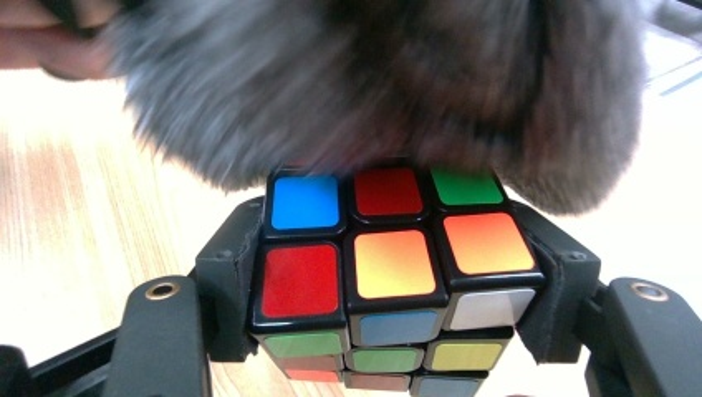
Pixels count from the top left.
**Question:** How much distance separates the camera from the scrambled colour cube at <389, 265>? A rough figure will do.
**Answer:** Approx. 3 inches.

**Question:** Compute the depth of the cloth at <373, 81> in camera coordinates. A rough figure will do.
**Answer:** Approx. 3 inches.

**Question:** Give the depth of pixel <173, 86> relative to the camera. A rough figure will do.
**Answer:** Approx. 3 inches.

